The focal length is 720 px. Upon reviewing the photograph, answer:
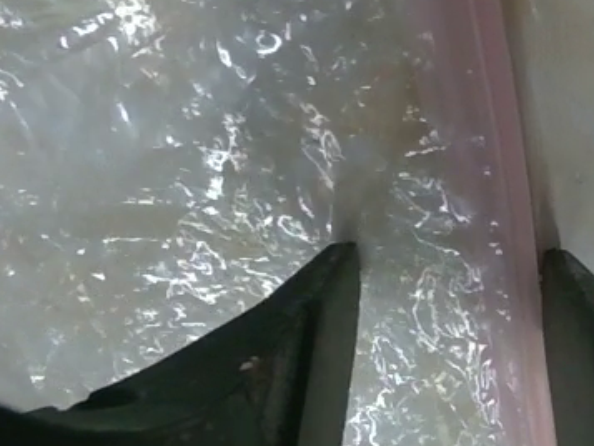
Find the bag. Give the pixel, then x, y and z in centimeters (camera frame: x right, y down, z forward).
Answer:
(60, 74), at (-4.2, -2.7, 14.1)

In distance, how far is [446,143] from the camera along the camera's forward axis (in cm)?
13.3

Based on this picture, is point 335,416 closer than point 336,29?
No

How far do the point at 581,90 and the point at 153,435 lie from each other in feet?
0.317

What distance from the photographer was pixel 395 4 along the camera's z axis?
0.119 meters

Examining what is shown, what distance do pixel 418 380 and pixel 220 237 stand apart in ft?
0.194

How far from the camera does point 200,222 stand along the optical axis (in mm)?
156

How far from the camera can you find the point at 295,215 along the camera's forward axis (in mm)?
150

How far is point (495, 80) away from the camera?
12.3 centimetres

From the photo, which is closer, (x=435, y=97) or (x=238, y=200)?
(x=435, y=97)

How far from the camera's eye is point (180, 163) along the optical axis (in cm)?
14.8

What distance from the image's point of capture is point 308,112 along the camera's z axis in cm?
13.5

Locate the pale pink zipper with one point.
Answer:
[466,25]

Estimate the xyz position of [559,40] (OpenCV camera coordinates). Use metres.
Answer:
(0.045, -0.032, 0.117)

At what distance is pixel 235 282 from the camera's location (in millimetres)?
165

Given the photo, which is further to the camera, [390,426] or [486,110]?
[390,426]

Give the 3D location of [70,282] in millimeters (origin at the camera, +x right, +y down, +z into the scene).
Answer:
(-49, 13, 174)

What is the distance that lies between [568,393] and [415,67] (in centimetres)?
6.2
